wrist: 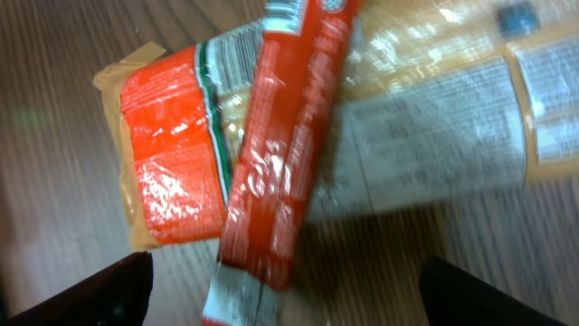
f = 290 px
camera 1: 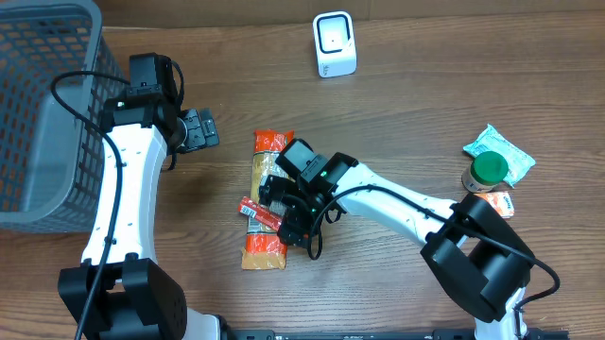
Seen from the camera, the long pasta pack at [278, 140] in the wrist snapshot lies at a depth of 9.4 centimeters.
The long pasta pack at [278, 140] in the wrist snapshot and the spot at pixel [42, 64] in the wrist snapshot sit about 17.8 centimeters from each other.
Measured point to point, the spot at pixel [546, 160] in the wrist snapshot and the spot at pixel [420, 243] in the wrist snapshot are 5.3 centimeters apart.
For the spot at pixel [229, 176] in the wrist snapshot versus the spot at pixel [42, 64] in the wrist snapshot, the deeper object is the spot at pixel [42, 64] in the wrist snapshot.
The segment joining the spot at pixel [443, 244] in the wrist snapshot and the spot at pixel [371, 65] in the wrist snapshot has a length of 7.8 centimeters.
